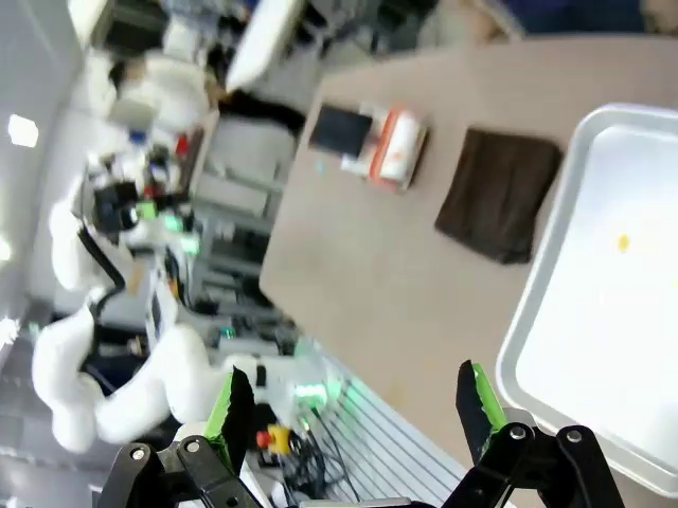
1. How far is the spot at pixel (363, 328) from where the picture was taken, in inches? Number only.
25.8
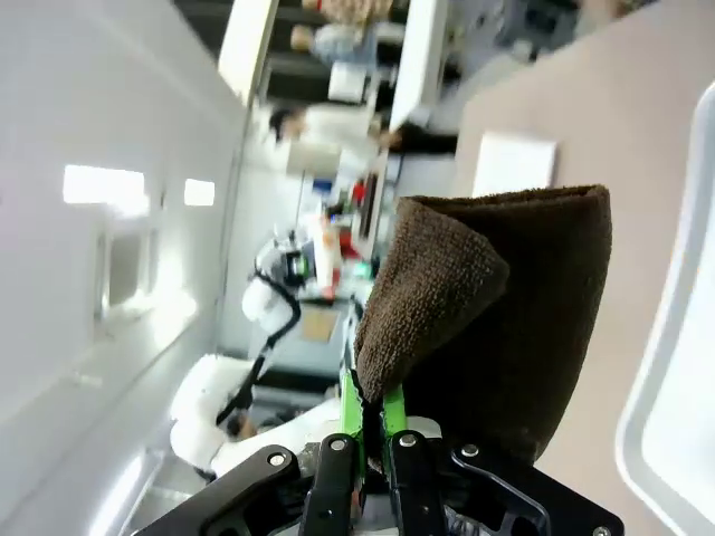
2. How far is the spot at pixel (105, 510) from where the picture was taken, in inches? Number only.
92.7
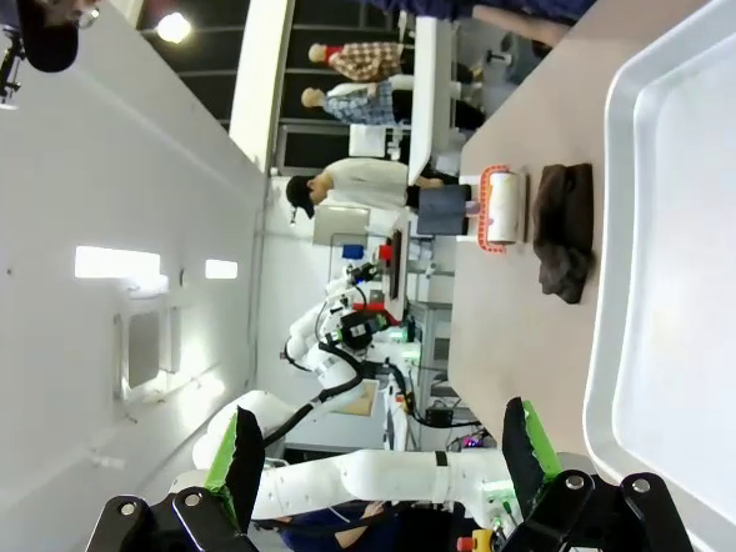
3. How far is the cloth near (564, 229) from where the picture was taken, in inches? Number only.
18.6
